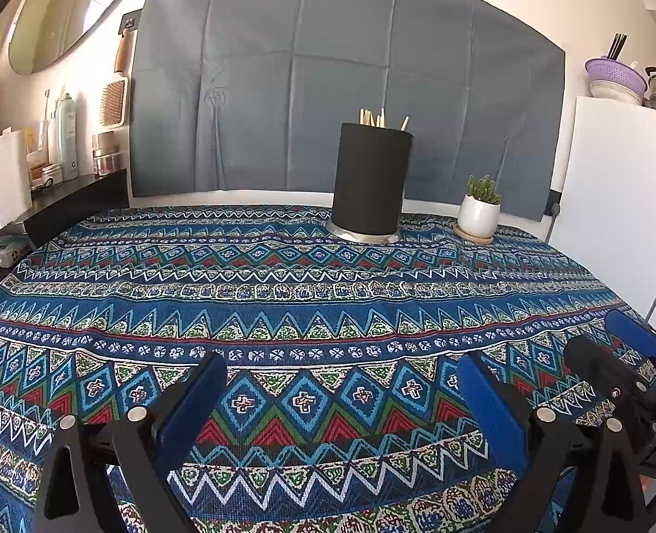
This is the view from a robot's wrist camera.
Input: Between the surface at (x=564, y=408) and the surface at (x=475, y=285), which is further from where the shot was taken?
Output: the surface at (x=475, y=285)
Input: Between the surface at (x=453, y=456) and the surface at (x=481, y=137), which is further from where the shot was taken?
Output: the surface at (x=481, y=137)
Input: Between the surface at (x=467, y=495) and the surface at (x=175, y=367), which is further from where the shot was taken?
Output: the surface at (x=175, y=367)
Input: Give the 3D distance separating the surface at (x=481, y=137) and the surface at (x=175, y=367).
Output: approx 30.2 inches
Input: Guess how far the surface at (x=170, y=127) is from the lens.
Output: Around 20.2 inches.
